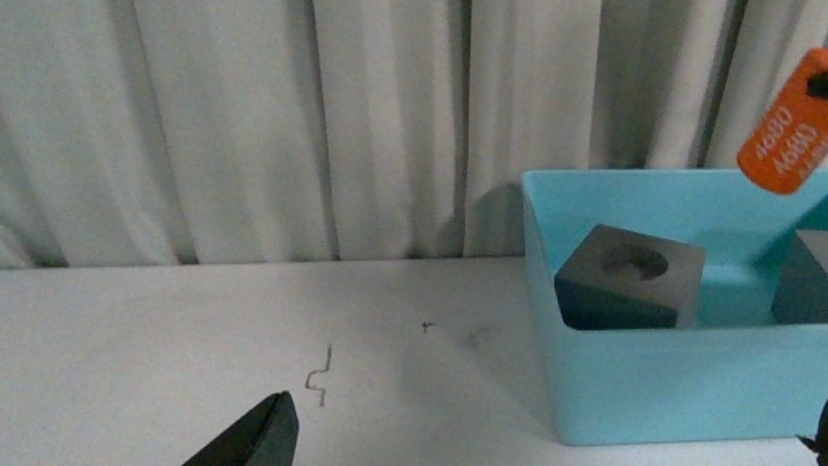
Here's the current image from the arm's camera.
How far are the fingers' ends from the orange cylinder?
Measured from the fingertips, the orange cylinder is 32.0 centimeters away.
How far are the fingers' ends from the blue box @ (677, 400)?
Measured from the fingertips, the blue box is 33.2 centimeters away.
